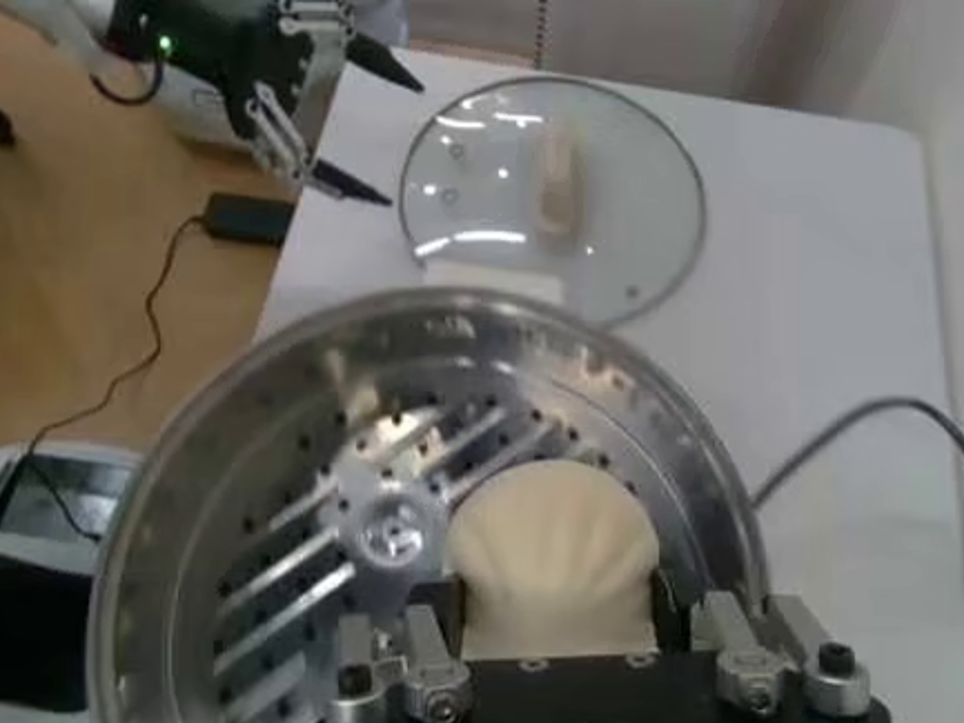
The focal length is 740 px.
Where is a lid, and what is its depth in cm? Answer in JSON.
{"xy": [553, 192], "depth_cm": 60.8}
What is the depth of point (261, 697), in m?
0.365
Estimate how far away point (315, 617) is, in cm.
38.2
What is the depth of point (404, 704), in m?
0.149
